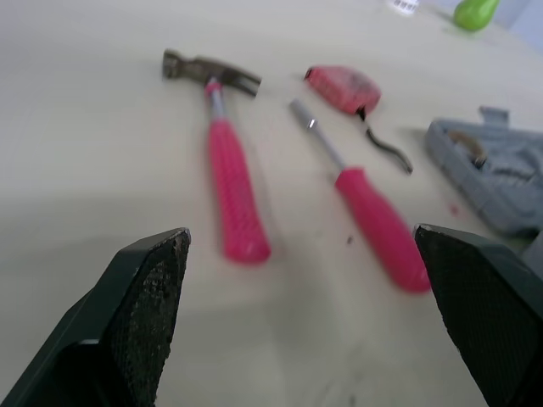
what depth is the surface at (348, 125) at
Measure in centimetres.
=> That's 27.1 centimetres.
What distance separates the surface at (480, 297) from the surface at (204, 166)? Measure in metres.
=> Looks like 0.144 metres.
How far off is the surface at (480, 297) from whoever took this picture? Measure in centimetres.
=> That's 7.2 centimetres.
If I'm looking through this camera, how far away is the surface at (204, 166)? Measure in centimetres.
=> 18.2 centimetres.
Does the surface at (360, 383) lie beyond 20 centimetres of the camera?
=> nope
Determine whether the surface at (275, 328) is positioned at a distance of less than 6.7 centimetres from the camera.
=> nope
